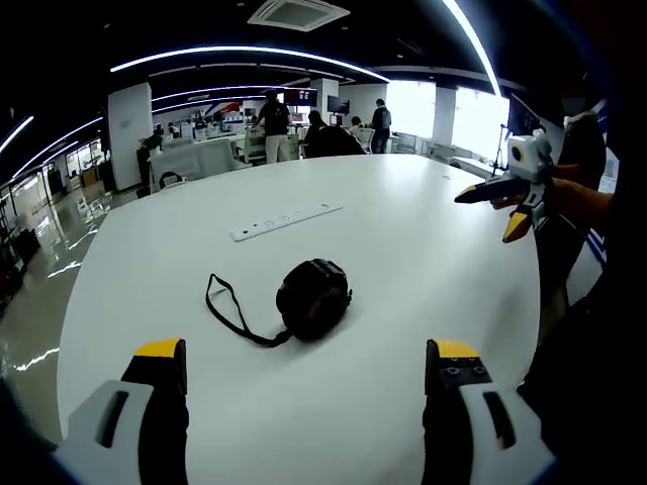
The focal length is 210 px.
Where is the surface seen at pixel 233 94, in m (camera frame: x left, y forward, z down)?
(2.500, 4.914, -4.480)

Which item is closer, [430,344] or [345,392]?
[430,344]

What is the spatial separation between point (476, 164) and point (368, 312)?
358.1 cm

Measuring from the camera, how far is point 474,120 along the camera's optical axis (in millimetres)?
3331

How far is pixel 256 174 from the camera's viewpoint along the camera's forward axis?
856 mm

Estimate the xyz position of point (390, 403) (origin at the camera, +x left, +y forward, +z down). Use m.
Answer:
(-0.081, 0.171, 0.174)

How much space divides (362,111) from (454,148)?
3050mm

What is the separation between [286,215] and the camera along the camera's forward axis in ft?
1.725

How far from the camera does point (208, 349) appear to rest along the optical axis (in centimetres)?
22.0

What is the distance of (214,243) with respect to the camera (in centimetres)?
41.5

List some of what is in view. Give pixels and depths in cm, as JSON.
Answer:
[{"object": "tape measure", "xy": [312, 297], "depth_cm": 21.7}]

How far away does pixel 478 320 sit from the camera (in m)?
0.251

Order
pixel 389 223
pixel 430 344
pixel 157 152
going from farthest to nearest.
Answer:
1. pixel 157 152
2. pixel 389 223
3. pixel 430 344

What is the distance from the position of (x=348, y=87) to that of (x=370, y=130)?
3.851 metres

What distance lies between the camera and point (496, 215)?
639 mm

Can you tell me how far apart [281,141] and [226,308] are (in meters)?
2.870

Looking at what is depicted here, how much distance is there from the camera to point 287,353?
22.9cm

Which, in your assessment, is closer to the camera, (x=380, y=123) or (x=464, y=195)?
(x=464, y=195)
